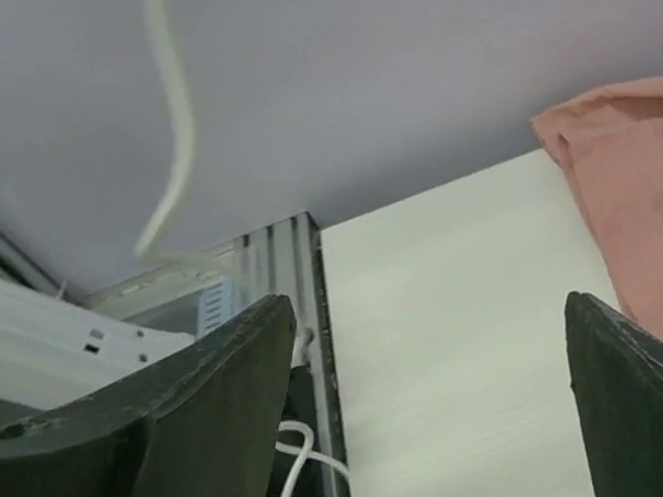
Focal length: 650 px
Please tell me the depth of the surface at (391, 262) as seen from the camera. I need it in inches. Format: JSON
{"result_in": 25.6}
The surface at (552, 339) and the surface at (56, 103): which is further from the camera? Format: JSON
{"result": "surface at (56, 103)"}
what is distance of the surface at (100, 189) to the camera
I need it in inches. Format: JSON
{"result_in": 28.1}
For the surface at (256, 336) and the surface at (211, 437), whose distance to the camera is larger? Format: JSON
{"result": "surface at (256, 336)"}
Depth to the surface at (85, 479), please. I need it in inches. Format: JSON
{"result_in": 2.6}
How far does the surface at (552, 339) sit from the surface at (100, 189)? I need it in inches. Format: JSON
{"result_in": 18.9}
